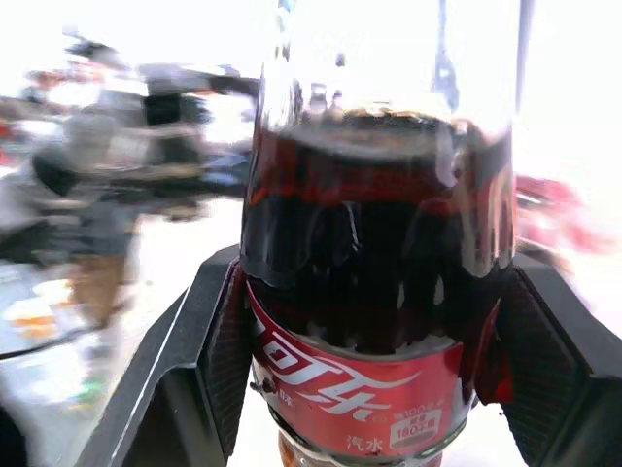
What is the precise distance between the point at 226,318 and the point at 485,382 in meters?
0.050

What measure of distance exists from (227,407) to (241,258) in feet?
0.087

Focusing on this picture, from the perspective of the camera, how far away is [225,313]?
2.55 inches

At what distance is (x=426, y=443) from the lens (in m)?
0.073

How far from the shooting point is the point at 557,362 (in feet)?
0.199

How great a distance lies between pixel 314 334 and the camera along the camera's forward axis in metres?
0.063

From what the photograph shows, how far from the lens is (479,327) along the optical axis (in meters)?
0.066

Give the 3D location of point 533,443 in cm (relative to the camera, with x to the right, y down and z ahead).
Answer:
(3.9, 3.6, 6.4)

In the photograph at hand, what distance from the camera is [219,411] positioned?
6.5 cm

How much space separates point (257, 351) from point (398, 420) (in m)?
0.029

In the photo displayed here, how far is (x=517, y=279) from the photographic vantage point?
0.229 feet

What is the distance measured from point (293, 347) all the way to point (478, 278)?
3.3 centimetres

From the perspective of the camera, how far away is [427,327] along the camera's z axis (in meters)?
0.061

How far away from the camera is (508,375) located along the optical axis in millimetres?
71

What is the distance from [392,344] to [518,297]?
0.027 meters

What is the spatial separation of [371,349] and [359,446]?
0.88 inches

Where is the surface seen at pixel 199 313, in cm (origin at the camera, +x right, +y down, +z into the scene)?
(-1.8, 1.4, 6.4)

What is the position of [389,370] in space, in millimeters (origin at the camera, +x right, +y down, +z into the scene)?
(13, 22, 62)
